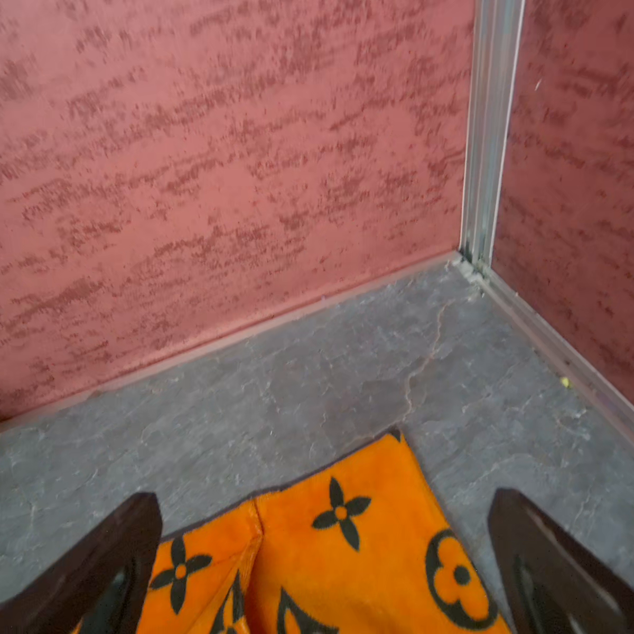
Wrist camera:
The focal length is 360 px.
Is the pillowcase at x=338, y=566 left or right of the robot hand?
right

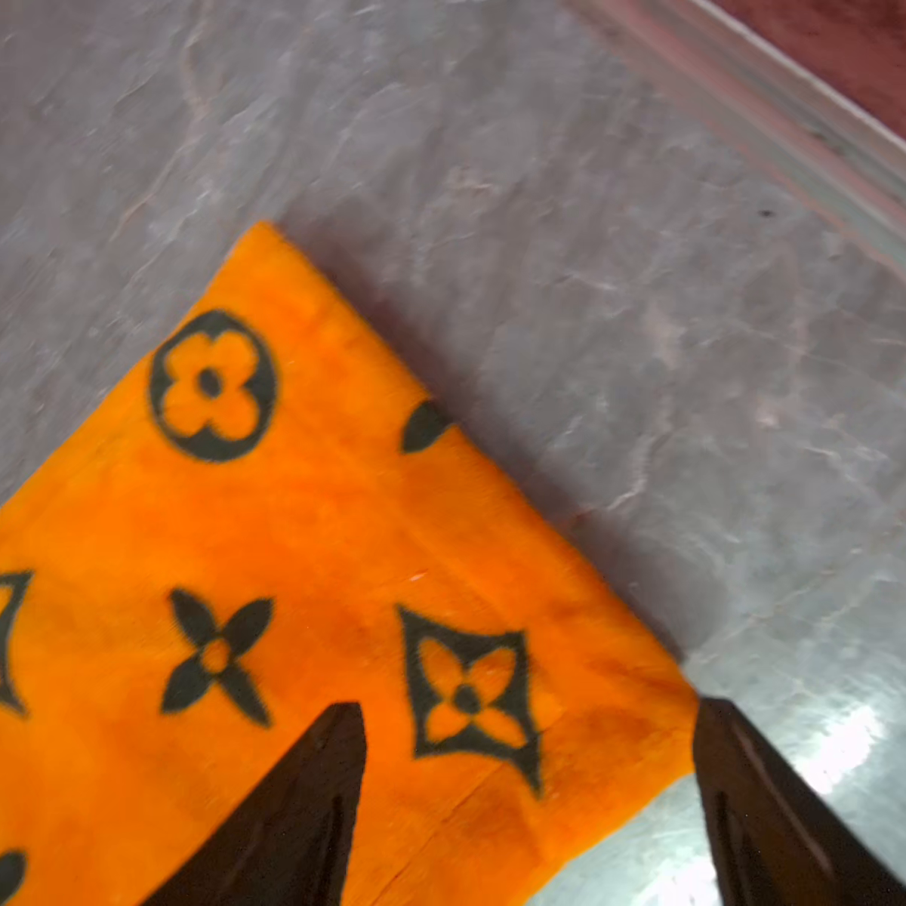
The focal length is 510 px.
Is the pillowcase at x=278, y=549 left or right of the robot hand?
left

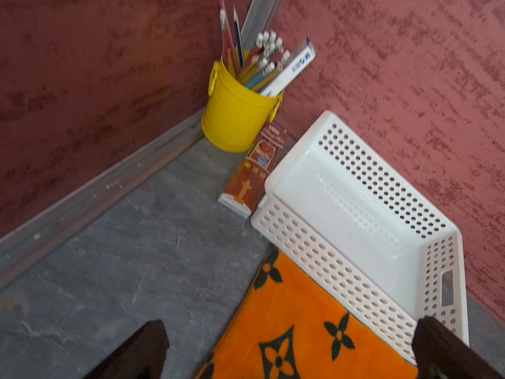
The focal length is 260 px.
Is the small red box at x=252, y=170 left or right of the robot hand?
left

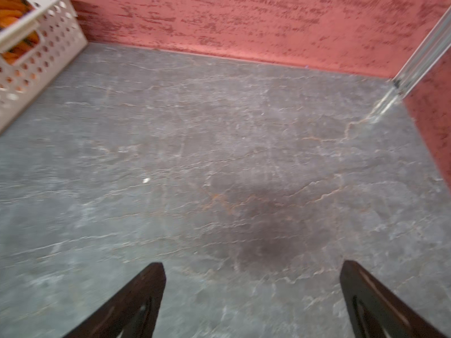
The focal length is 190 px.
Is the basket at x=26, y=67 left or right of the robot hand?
left

